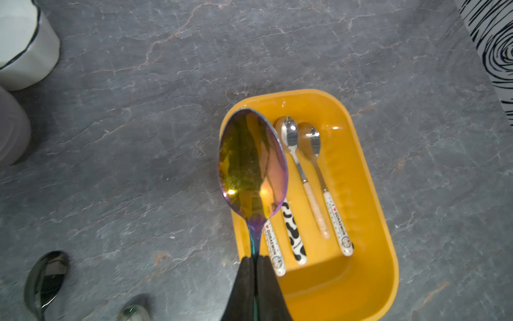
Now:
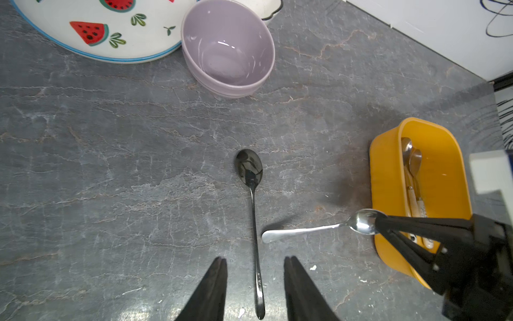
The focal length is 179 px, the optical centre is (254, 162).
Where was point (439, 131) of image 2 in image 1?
[309, 96]
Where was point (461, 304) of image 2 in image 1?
out of view
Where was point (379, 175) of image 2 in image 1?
hidden
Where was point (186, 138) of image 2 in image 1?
out of view
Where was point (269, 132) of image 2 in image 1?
[77, 186]
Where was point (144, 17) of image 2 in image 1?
out of view
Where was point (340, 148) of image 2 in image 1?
[188, 166]
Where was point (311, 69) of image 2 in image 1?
[133, 83]
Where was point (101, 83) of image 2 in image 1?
out of view
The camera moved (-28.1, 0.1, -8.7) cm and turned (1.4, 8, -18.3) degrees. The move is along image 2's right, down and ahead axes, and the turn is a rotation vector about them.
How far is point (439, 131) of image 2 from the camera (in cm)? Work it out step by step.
In image 1: (309, 96)
Lens distortion: small
With the camera's turn undone = (309, 96) rotated by (-1.4, -8, 18.3) degrees = (299, 119)
Shift in x = 299 - 439 = -140 px
Pixels from centre = 299 - 254 = 45 px
Depth = (focal length * move right - pixels from centre * move ahead) / shift = (179 * (-28.1) - 45 * (-8.7)) / (-140) = (-5029.9 - (-391.5)) / (-140) = -4638.4 / (-140) = 33.1 cm
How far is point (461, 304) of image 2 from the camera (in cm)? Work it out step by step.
In image 1: out of view, so can't triangulate
Depth by eye: about 15.9 cm
